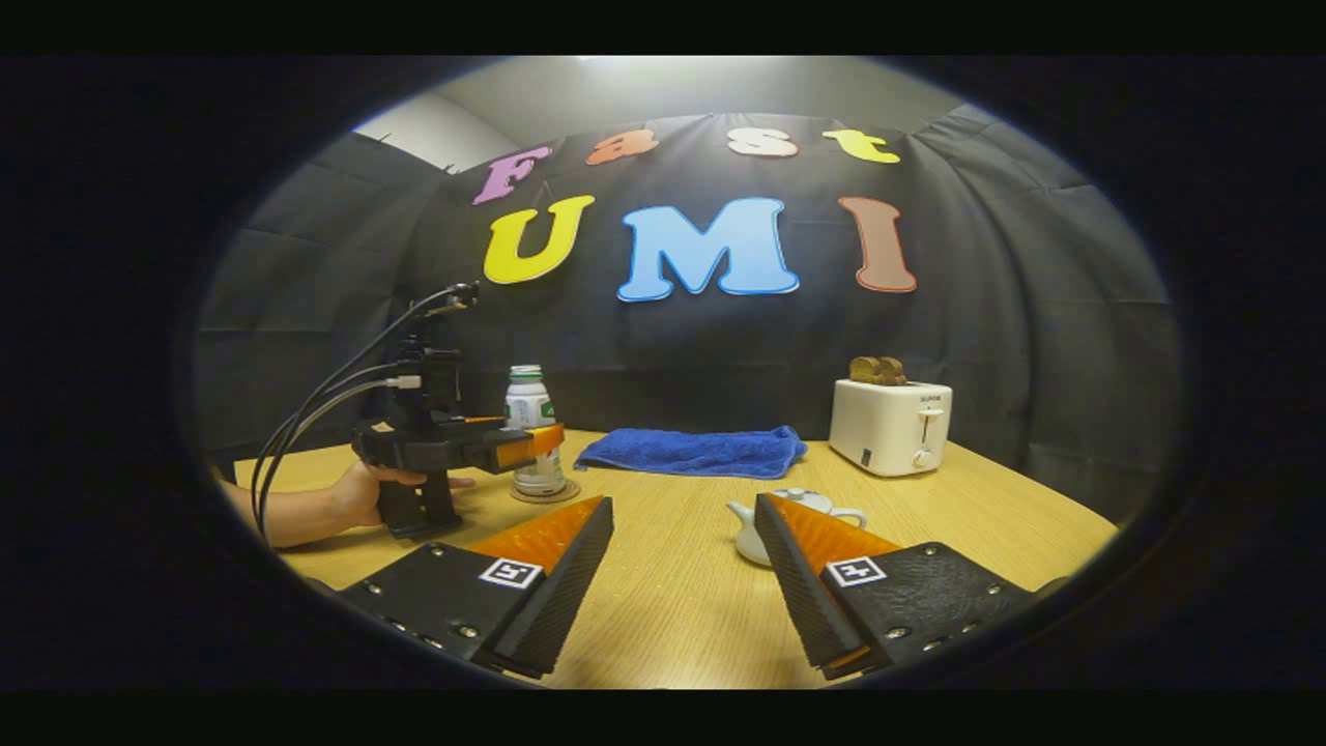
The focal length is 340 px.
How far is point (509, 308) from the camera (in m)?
0.74
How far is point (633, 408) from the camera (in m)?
0.71
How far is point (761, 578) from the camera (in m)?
0.22
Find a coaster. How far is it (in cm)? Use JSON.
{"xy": [568, 493], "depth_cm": 39.9}
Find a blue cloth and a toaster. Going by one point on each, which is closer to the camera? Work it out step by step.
Blue cloth: pixel (716, 454), depth ≈ 49.4 cm
Toaster: pixel (891, 418), depth ≈ 36.4 cm
Comparison: 36.4 < 49.4
Closer: toaster
